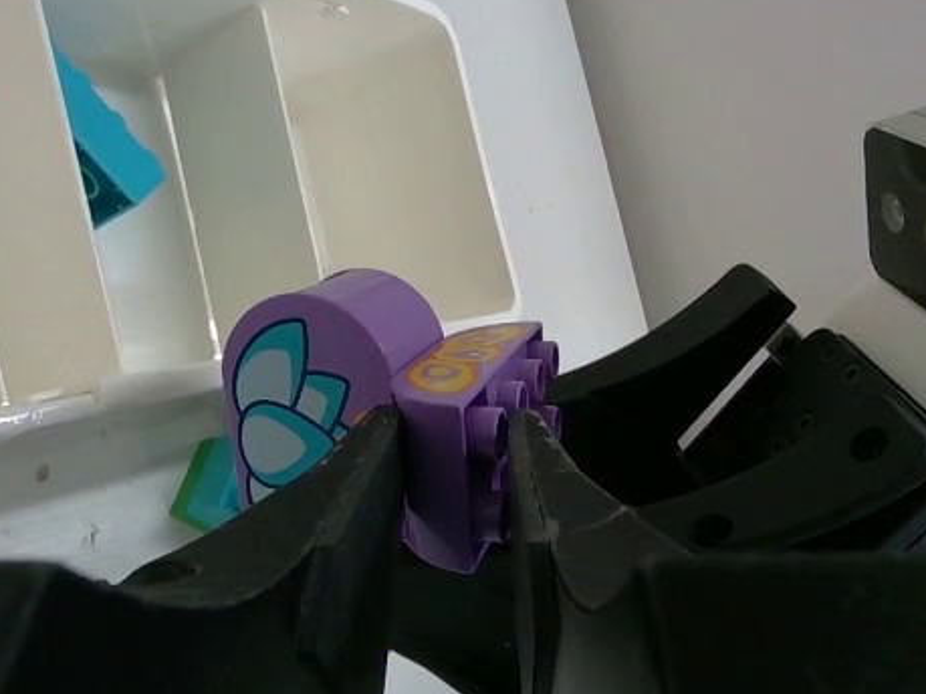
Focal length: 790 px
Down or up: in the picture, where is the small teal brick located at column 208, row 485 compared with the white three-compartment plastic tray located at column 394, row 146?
down
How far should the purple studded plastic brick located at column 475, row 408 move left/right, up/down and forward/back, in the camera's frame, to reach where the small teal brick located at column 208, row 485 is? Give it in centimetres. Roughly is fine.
left: 10cm, then down: 4cm, then forward: 14cm
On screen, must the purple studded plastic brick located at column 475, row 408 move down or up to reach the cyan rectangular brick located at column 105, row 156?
up
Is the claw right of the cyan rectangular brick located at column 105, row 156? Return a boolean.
true
